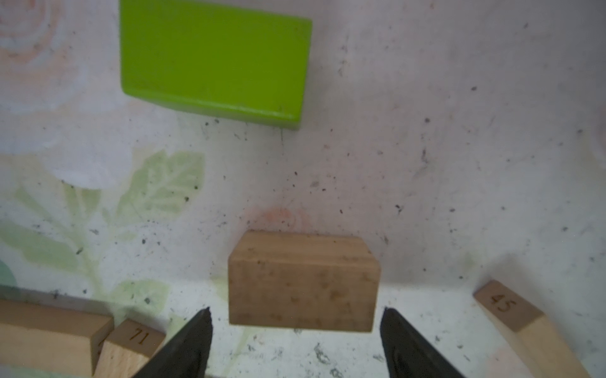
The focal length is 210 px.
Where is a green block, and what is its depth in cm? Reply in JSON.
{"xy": [213, 62], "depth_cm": 6.8}
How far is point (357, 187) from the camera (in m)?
0.11
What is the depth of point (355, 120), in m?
0.10
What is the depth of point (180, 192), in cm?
10.8
